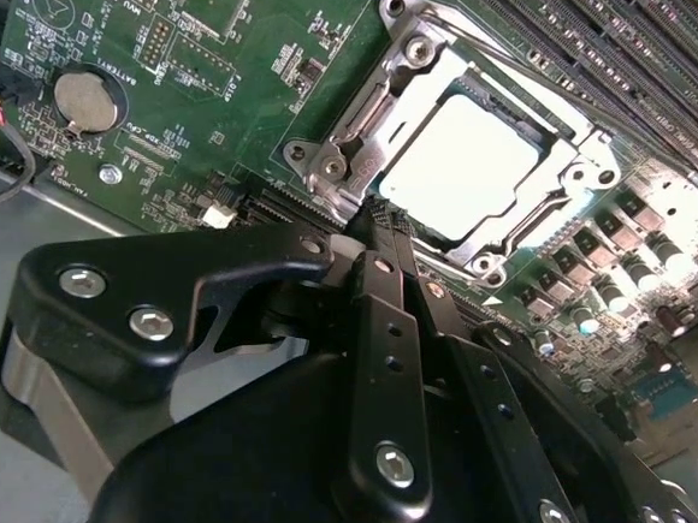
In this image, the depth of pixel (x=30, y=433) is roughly eight centimetres.
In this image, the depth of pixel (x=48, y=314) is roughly six centimetres.
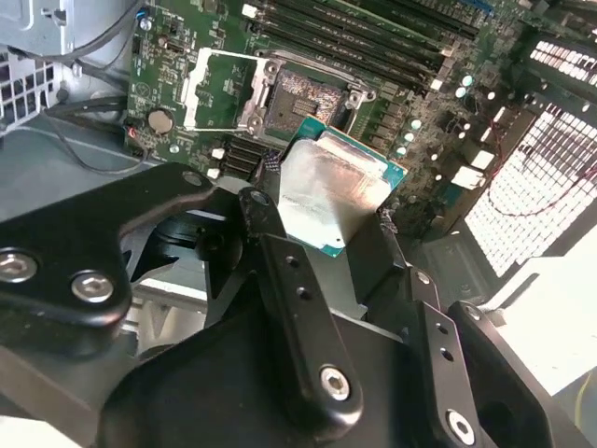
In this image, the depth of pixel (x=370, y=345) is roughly eight centimetres.
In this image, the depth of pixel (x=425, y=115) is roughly thirty-one centimetres.
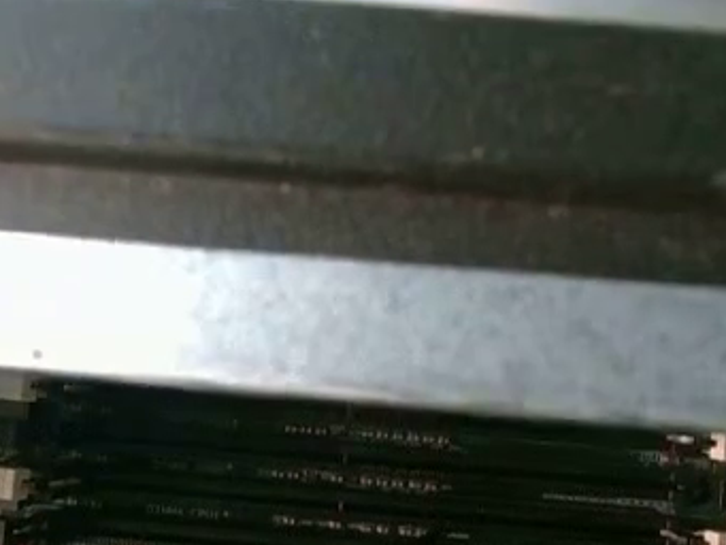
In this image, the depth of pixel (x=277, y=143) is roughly four centimetres.
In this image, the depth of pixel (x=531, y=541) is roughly eighteen centimetres.
